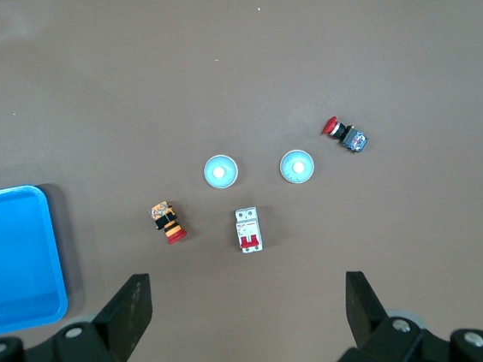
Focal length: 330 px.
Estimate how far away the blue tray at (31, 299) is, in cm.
62.0
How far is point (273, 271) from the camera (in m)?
0.64
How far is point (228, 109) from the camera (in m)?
0.64
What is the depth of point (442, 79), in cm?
63.8
